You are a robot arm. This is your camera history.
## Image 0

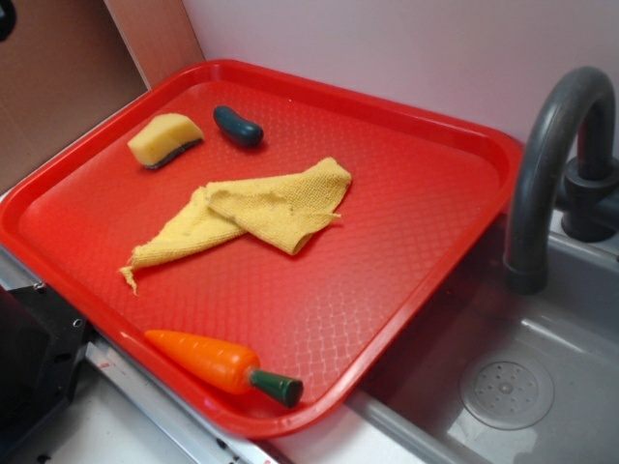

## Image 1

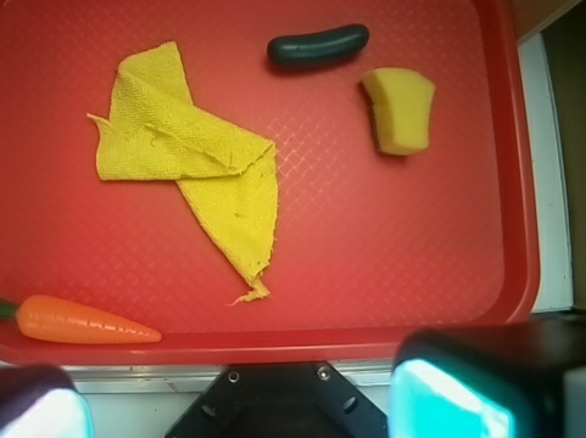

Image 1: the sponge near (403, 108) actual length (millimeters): 58
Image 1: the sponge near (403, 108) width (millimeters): 37
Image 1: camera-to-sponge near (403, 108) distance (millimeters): 257
